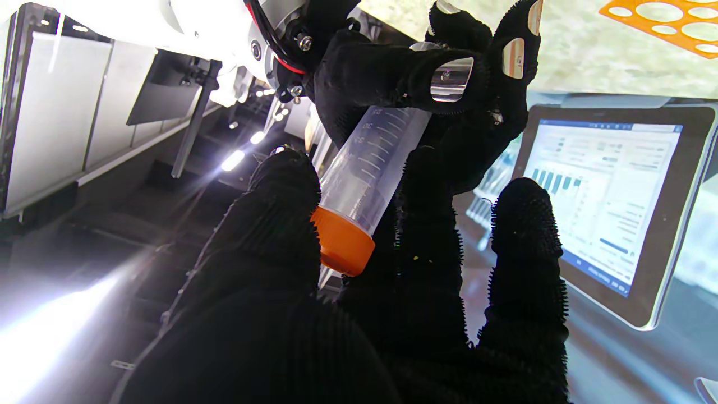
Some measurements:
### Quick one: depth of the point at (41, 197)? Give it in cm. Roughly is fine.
276 cm

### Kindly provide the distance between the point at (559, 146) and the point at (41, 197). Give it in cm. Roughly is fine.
394 cm

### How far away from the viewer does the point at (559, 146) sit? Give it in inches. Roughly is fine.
28 in

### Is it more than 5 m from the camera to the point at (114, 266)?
no

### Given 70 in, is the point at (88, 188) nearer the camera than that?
no

